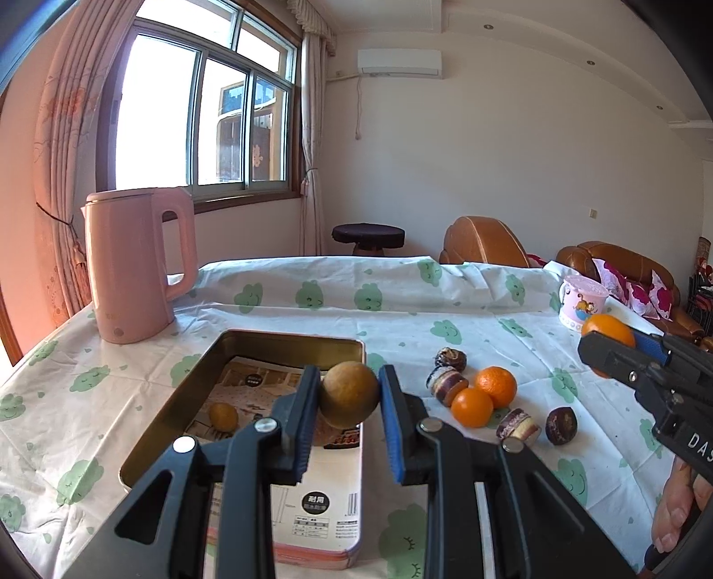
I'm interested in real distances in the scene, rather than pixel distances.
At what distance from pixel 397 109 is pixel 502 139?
1.025 metres

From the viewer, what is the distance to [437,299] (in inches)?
17.00

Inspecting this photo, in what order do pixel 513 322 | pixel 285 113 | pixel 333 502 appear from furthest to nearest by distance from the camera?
1. pixel 285 113
2. pixel 513 322
3. pixel 333 502

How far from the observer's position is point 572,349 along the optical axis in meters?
0.318

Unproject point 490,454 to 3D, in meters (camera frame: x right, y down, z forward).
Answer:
(0.043, 0.046, 0.066)

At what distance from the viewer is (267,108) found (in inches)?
66.92

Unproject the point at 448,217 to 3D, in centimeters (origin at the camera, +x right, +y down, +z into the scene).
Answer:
(92.6, -81.6, 233.6)

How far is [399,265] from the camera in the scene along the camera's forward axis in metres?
0.461

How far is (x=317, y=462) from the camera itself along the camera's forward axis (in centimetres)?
18.2

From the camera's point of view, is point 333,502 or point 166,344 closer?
point 333,502

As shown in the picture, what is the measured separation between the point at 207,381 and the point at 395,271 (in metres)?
0.336

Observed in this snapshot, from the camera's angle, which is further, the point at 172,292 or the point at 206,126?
the point at 206,126

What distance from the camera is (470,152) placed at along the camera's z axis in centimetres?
203.6

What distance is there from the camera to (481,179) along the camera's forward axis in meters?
2.110

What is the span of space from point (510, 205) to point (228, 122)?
2.449 meters

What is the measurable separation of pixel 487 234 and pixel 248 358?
141.3 cm

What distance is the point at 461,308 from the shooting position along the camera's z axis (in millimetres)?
431

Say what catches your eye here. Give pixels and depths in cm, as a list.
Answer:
- pink electric kettle (134,267): 28.5 cm
- round brown fruit (349,397): 10.2 cm
- small yellow-brown fruit (224,417): 19.4 cm
- open pink tin box (290,341): 27.0 cm
- stool (368,236): 203.6 cm
